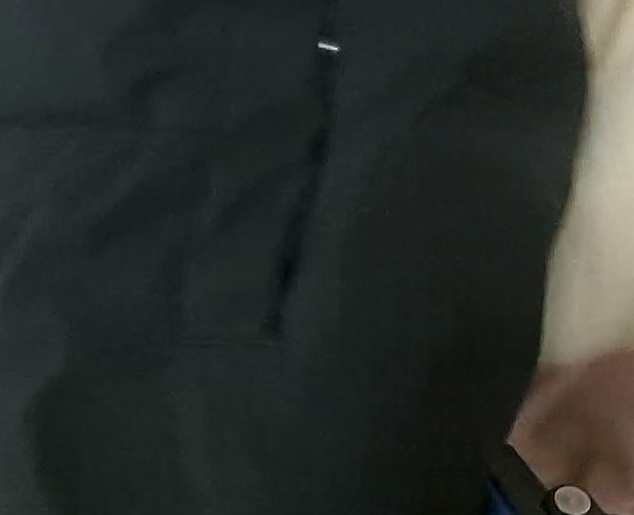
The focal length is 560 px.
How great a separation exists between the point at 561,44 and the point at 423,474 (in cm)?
9.0

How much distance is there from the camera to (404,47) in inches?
4.69

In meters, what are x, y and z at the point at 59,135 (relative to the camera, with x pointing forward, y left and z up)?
(0.165, 0.082, 0.040)

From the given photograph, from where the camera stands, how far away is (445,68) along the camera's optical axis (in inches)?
4.33

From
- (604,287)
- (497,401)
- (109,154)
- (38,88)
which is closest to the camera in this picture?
(497,401)

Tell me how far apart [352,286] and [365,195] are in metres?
0.02

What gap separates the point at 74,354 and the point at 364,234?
0.267ft

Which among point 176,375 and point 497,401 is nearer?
point 497,401

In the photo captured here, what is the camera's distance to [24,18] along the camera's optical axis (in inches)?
7.33

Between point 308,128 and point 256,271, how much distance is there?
0.04 m

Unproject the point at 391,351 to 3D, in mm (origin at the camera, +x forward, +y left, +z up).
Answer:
(103, -14, -17)

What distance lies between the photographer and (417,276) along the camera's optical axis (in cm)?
10.5

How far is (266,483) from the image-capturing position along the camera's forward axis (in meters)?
0.11

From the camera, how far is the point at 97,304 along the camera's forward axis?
0.14 metres

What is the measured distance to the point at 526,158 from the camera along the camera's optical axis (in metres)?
0.10

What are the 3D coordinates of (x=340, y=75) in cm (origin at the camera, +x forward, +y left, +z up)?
(13.4, -0.7, 4.4)

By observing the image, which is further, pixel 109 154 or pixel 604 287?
pixel 109 154

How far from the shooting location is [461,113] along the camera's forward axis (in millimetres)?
107

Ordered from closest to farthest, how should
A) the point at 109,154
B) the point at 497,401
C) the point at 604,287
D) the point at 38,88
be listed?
the point at 497,401 < the point at 604,287 < the point at 109,154 < the point at 38,88

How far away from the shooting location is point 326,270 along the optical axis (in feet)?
0.38

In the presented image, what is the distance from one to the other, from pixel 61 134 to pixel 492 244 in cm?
13.6

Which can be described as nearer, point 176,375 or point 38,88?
point 176,375

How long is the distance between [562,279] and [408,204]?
4.9 centimetres
